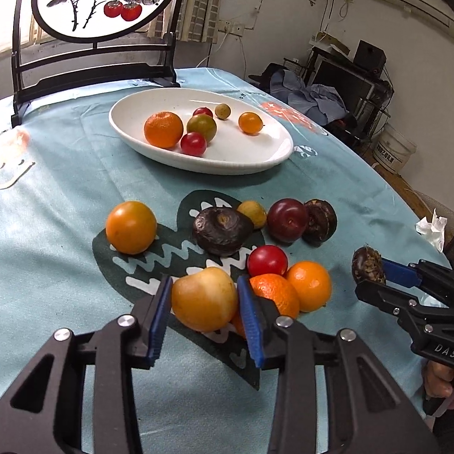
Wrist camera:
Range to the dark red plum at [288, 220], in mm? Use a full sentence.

The estimated depth of the dark red plum at [288, 220] from the camera is 176 mm.

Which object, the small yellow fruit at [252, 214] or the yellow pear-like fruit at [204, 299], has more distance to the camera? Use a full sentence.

Looking at the small yellow fruit at [252, 214] and the yellow pear-like fruit at [204, 299], the one further back is the small yellow fruit.

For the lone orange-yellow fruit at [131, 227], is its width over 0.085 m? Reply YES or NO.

NO

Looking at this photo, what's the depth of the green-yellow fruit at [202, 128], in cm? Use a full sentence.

Along the camera's viewing axis, the green-yellow fruit at [202, 128] is 24 cm out.

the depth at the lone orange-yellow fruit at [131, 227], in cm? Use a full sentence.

The range from the camera to the lone orange-yellow fruit at [131, 227] is 14 cm.

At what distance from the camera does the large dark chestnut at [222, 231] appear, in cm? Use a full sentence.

In camera coordinates, the large dark chestnut at [222, 231] has a depth of 16 cm.

